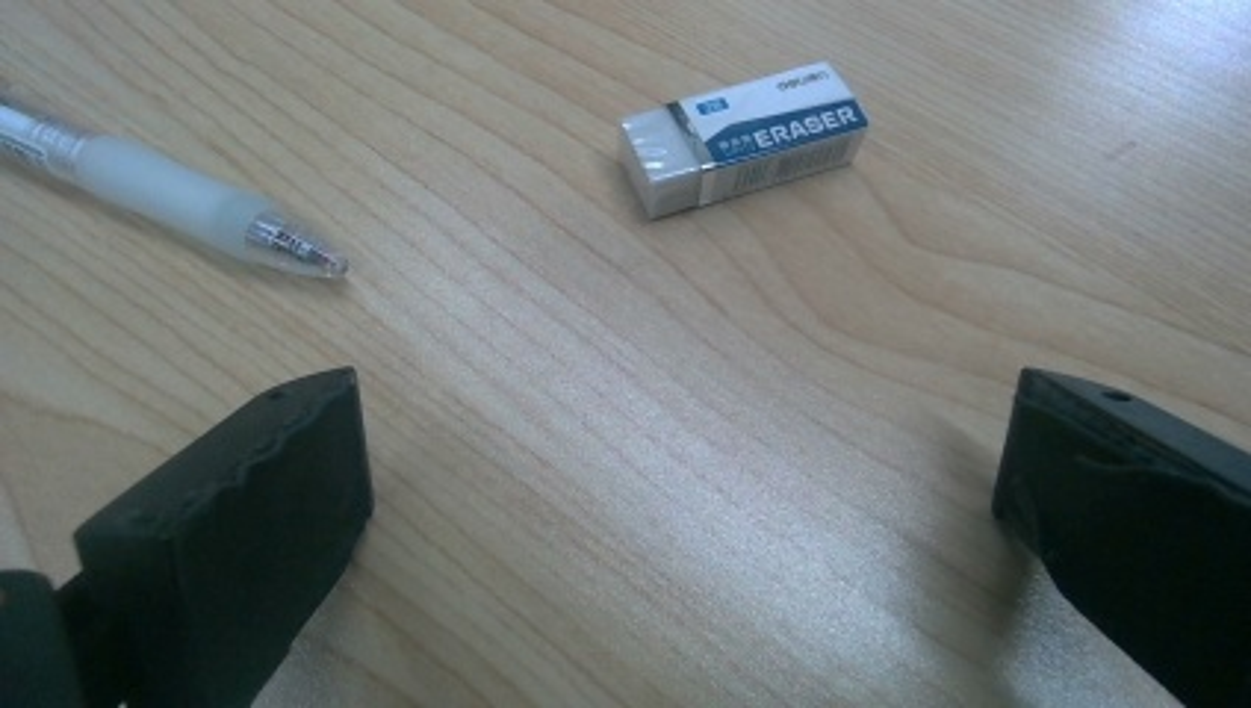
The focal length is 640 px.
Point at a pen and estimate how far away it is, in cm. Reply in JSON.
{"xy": [116, 169], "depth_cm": 11.4}
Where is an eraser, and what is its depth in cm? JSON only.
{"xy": [756, 134], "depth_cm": 11.5}
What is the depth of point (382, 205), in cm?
12.2
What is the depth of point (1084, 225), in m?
0.119
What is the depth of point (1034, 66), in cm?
13.8
